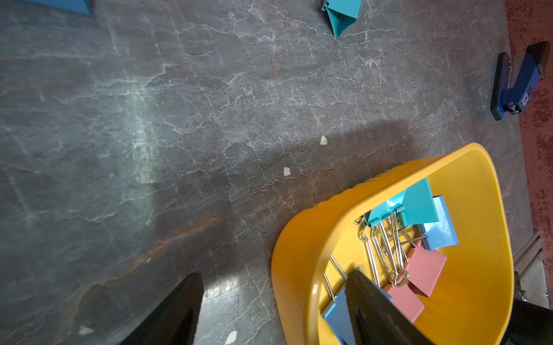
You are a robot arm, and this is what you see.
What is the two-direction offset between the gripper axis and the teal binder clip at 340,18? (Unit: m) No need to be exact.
Right 0.06 m; up 0.13 m.
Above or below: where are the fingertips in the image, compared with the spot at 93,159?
Below.
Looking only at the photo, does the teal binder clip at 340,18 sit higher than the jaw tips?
Yes.
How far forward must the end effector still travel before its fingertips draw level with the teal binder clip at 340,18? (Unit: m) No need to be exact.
0.16 m.
